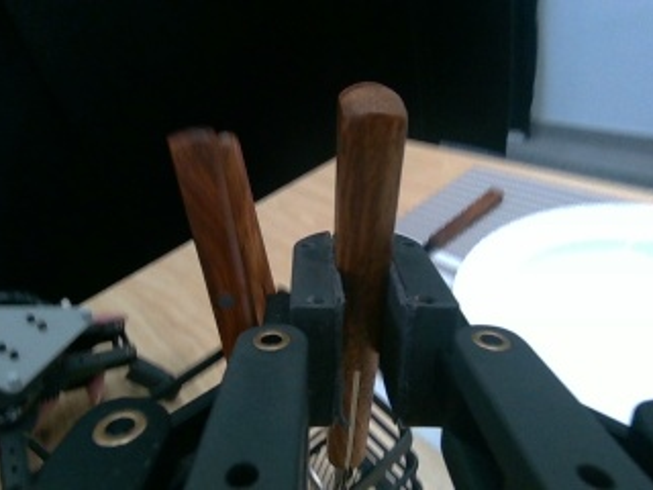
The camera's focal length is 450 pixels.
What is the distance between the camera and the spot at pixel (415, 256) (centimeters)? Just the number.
9.3
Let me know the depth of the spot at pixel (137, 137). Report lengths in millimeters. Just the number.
1094
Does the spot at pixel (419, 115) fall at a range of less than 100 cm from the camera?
Nope.
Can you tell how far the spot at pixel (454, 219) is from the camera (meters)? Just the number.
0.423
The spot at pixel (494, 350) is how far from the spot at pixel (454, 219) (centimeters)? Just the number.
36.8
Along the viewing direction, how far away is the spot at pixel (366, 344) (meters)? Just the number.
0.092
